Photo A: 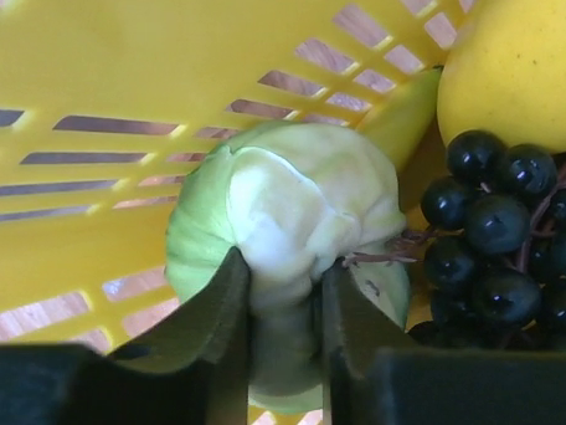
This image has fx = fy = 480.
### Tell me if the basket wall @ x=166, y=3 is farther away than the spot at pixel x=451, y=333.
Nope

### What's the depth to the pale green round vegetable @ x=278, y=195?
13.1 centimetres

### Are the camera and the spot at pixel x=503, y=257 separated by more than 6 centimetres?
Yep

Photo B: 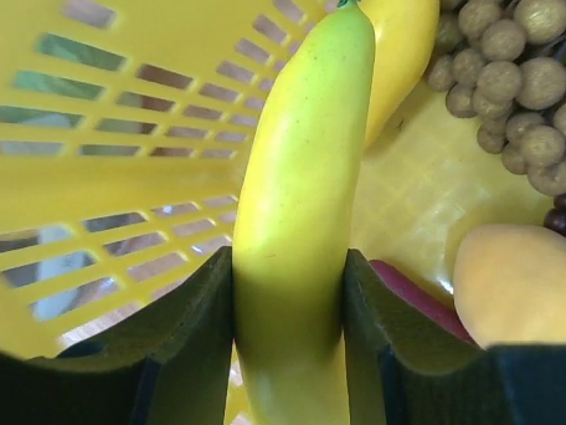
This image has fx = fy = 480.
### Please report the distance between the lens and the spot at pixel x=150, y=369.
6.8 centimetres

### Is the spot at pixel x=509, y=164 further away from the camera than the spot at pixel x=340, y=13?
Yep

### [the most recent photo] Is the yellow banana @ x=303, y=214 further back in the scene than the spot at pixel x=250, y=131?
Nope

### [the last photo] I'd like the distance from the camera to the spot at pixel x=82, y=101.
19.5 centimetres

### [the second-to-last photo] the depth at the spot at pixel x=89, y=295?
17.7 centimetres

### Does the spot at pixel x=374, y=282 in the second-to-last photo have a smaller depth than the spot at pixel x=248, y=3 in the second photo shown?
Yep

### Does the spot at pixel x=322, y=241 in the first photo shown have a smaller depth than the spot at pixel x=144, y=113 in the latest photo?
Yep

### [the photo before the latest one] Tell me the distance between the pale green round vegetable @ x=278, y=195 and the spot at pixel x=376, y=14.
6.4 centimetres

